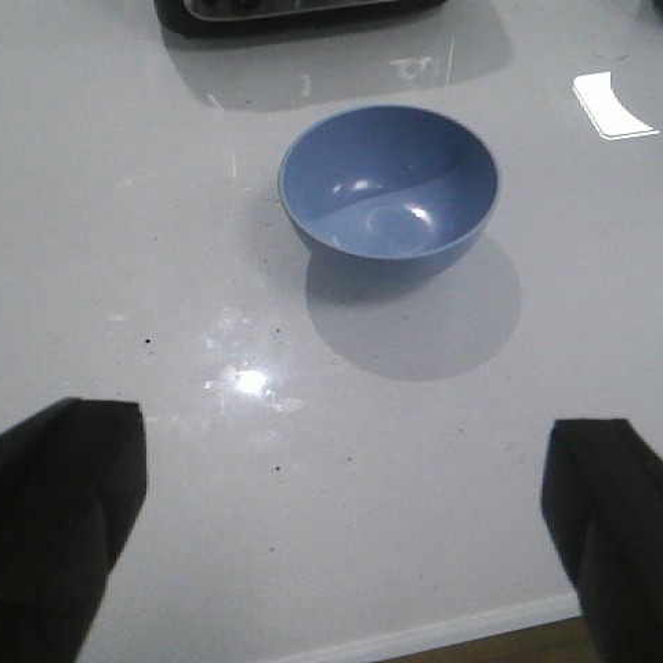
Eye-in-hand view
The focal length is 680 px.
i wonder if the blue bowl located at [388, 187] is wider than 50 millimeters -> yes
